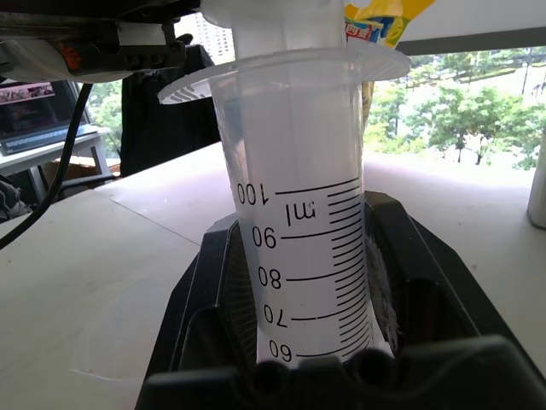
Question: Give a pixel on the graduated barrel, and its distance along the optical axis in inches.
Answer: x=299, y=231, 3 inches

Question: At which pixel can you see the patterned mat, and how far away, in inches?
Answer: I'd need a view that shows the patterned mat, and this one doesn't.

